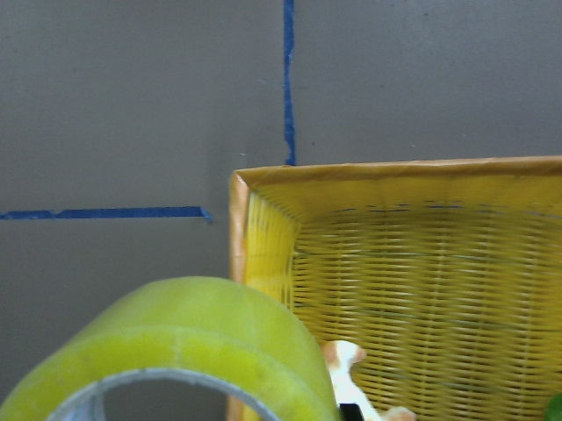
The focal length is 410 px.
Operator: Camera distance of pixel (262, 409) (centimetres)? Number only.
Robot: 10.6
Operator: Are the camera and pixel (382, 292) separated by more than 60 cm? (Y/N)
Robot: N.
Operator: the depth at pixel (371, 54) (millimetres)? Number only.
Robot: 342
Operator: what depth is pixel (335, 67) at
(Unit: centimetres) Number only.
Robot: 35.1
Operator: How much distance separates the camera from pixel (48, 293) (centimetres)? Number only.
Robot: 44.0
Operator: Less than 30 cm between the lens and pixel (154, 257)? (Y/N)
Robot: N.
